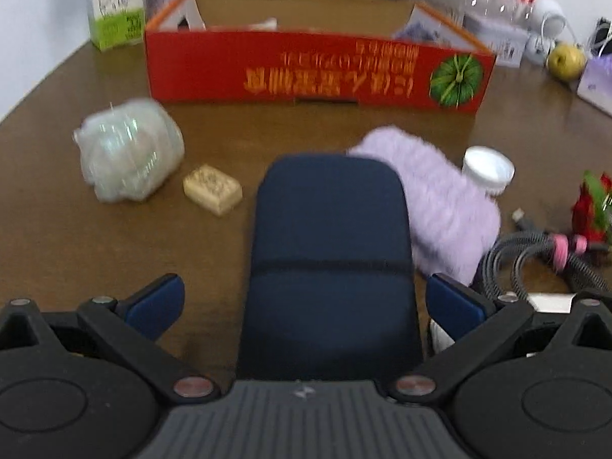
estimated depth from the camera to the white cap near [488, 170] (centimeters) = 25.0
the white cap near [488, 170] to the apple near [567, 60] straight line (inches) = 17.4
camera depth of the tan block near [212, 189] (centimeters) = 21.7
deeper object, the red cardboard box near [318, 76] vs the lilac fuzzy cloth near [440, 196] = red cardboard box
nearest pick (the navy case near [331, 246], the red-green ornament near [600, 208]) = navy case
